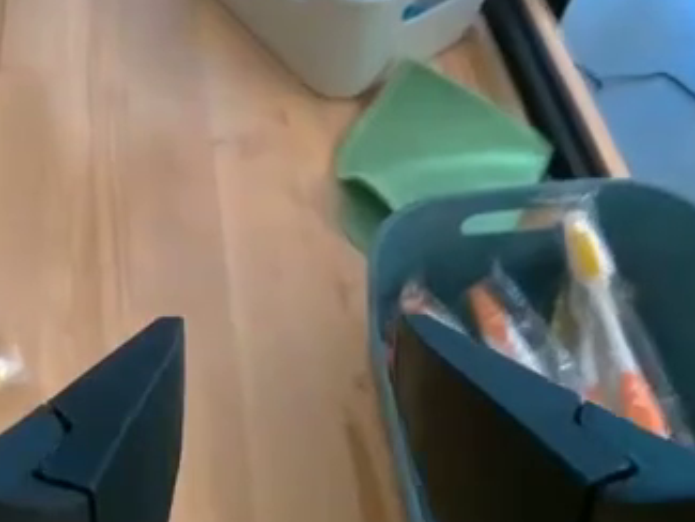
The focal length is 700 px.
the surface at (629, 37) → the surface at (486, 43) length: 58.9 inches.
distance from camera to the surface at (232, 390): 12.3 inches.
measured distance the surface at (16, 120) to the green cloth at (437, 140): 9.2 inches.
depth at the green cloth at (437, 140): 15.0 inches.
the surface at (86, 416) to the surface at (554, 351) straight line: 10.2 inches.
